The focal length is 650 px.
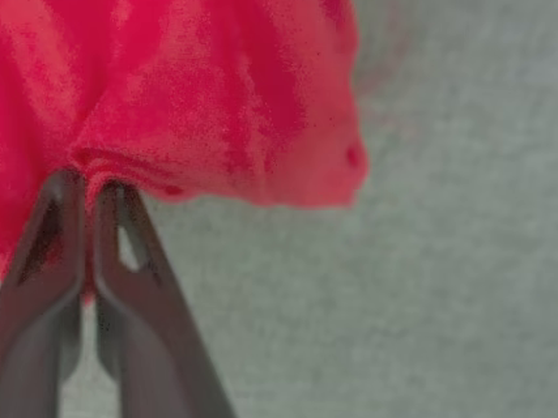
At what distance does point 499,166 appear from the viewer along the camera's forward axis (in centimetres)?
12.1

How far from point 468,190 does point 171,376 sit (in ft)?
0.232

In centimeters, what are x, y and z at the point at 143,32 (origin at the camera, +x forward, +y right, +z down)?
(9.7, -2.0, -2.8)

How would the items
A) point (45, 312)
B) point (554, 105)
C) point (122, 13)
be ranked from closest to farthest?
point (45, 312), point (122, 13), point (554, 105)

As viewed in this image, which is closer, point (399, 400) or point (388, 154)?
point (388, 154)

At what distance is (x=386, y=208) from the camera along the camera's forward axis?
0.121 m

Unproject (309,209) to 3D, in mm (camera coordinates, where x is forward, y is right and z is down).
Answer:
(118, 5, 0)

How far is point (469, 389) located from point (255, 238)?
0.052m

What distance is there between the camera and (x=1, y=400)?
62 mm

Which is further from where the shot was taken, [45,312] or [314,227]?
[314,227]

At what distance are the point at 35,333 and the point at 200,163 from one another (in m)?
0.044

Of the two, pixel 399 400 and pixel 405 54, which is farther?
pixel 399 400

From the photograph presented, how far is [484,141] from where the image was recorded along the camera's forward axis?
0.119 meters

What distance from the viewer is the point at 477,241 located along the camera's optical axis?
0.126 m

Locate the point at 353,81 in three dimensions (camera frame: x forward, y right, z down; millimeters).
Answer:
(111, 12, -21)

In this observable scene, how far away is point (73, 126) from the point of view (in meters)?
0.102

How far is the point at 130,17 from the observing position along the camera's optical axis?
0.097 metres

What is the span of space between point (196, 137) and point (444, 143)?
0.042 metres

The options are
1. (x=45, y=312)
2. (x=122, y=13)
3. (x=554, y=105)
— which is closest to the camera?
(x=45, y=312)

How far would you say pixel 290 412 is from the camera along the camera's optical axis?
13.7cm

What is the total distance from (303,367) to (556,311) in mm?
45

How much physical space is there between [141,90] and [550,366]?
9.2 cm

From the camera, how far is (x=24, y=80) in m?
0.099
